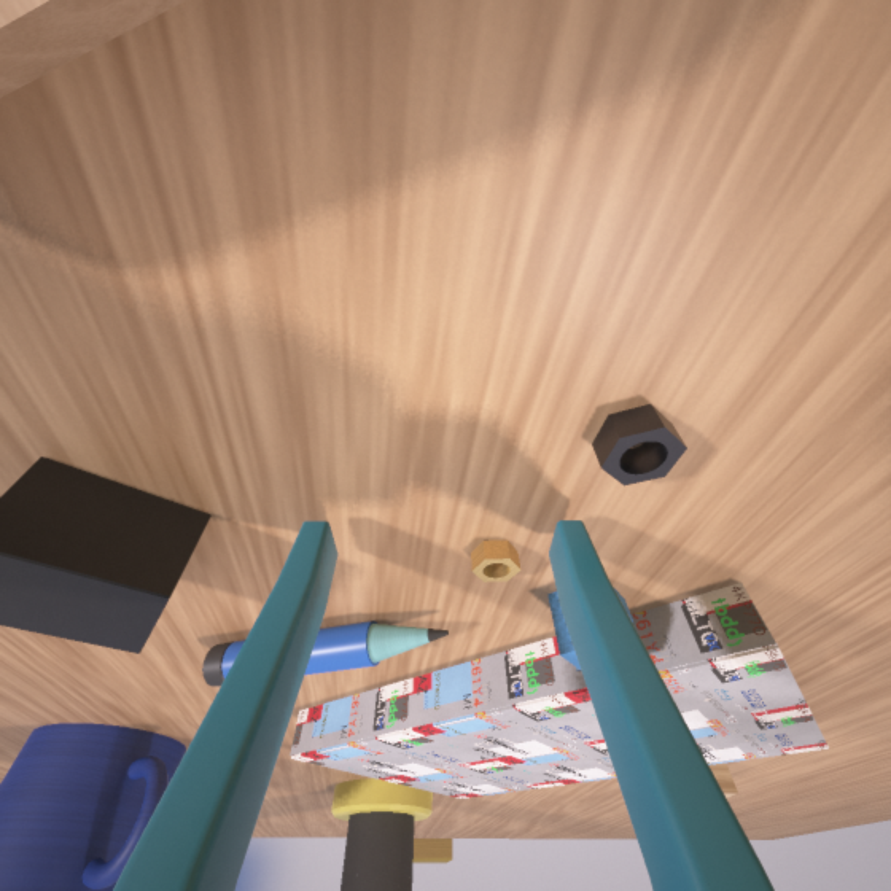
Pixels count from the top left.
- Should the hand be moved left or right to match up with the mug at column 80, row 804?
- left
- The nut at column 495, row 554 sideways from the fingers: how far?
- right 15 millimeters
- camera to point column 533, row 619 distance pls
- 166 millimeters
- Camera view: the book at column 549, row 712 left or right of the gripper?
- right
- Give me the side offset to the nut at column 643, row 455, measured from the fingertips.
- right 48 millimeters
- What's the distance between the gripper's fingertips and the marker at column 334, row 648?
- 73 millimeters
